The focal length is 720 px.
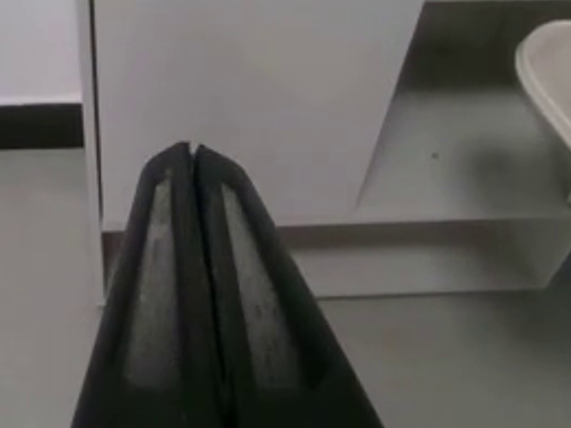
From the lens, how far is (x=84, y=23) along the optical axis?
0.468 m

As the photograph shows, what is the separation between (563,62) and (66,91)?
20.48 inches

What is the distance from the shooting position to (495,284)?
862mm

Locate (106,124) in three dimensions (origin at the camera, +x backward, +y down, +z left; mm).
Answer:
(-540, -70, 140)

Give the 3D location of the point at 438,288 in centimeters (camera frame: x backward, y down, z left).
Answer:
(-84.3, 8.3, -16.1)

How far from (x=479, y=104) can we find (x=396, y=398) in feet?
1.058

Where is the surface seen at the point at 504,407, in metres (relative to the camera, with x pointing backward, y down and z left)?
(-0.776, 0.194, -0.211)

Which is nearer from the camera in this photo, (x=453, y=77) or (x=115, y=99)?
(x=115, y=99)

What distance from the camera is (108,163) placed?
1.870ft

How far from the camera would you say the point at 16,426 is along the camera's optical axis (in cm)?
63.9

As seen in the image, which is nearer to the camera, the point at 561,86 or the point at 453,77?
the point at 561,86

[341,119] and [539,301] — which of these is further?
[539,301]

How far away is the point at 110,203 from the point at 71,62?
24.5 cm

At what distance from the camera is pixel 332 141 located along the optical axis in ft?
2.022

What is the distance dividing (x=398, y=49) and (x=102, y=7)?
224mm

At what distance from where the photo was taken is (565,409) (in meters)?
0.791

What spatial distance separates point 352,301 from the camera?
813mm

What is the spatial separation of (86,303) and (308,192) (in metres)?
0.267

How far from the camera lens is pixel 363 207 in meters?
0.708

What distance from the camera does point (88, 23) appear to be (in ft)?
1.540

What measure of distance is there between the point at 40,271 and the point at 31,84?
0.213 m
